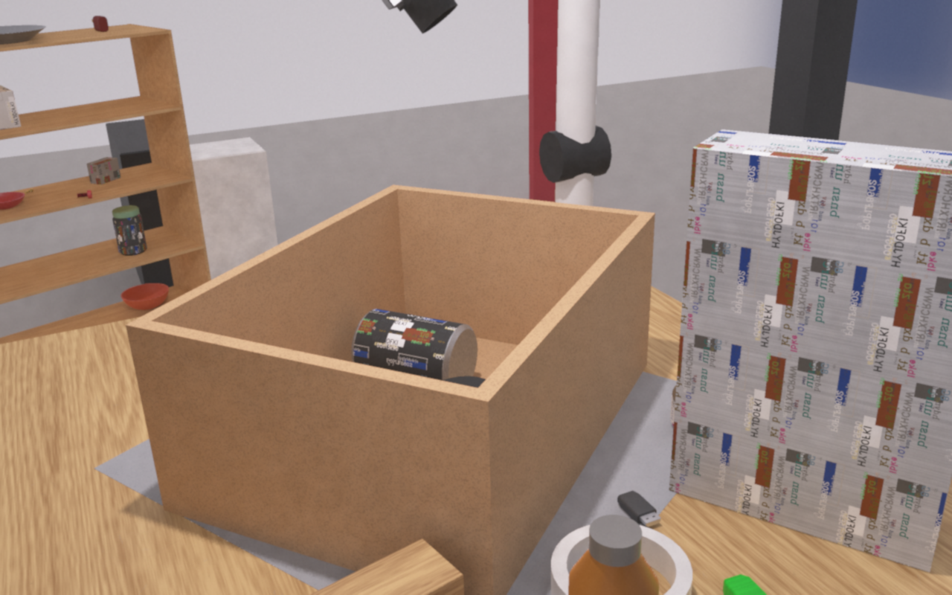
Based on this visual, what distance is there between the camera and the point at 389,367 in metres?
0.866

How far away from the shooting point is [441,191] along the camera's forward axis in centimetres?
96.1

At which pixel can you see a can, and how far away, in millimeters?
(415, 345), 853 millimeters

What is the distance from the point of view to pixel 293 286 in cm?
82.5

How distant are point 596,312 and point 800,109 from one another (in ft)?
6.861

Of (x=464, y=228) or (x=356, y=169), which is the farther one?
(x=356, y=169)

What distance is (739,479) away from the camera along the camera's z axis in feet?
2.270

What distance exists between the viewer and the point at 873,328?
1.947 ft

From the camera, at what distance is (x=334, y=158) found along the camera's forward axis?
4.348 m

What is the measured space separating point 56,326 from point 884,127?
13.534ft

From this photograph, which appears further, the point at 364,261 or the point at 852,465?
the point at 364,261

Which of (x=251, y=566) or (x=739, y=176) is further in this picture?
(x=251, y=566)

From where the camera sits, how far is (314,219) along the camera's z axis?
3450mm

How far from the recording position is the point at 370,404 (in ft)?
1.914

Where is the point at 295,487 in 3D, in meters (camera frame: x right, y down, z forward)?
(-0.133, 0.140, 0.647)

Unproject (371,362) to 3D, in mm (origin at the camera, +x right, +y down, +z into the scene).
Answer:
(-104, 65, 874)

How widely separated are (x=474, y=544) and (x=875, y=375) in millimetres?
298

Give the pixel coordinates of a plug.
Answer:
[638, 508]

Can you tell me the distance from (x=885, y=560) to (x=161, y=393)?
55.7 cm
